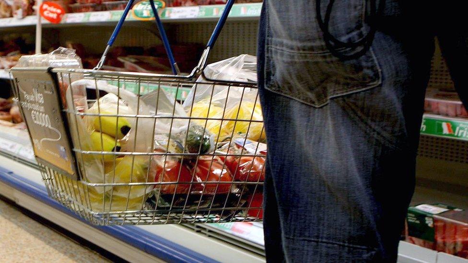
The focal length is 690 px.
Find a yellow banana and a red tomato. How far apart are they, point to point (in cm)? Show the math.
Yellow banana: at (112, 125), depth ≈ 112.1 cm
Red tomato: at (212, 175), depth ≈ 114.5 cm
Offset in the image plane ≈ 18.1 cm
Depth offset = 114.5 - 112.1 = 2.4 cm
Total distance = √(offset in the image plane² + depth offset²) = √(18.1² + 2.4²) = 18.3 cm
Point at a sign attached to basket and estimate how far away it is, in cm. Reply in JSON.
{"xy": [45, 119], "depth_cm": 114.2}
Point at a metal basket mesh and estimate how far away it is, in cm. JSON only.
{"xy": [167, 154], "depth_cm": 109.2}
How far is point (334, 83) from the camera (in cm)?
88.8
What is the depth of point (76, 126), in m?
1.092
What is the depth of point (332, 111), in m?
0.891
